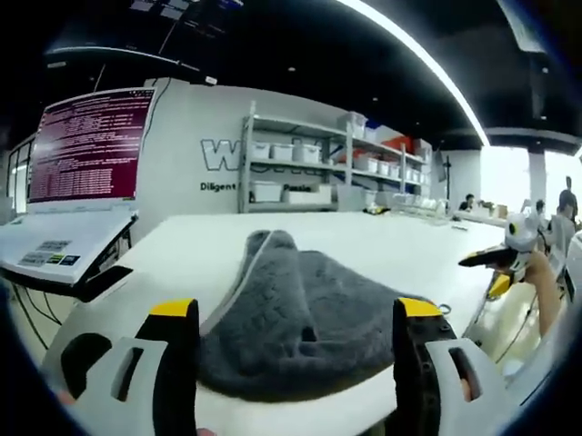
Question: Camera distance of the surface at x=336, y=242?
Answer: approx. 0.641 m

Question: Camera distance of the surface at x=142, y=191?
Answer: approx. 2.073 m

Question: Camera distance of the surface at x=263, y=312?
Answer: approx. 0.200 m

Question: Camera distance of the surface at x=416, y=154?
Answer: approx. 4.454 m

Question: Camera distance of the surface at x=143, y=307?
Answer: approx. 0.198 m

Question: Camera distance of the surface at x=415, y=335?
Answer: approx. 0.067 m

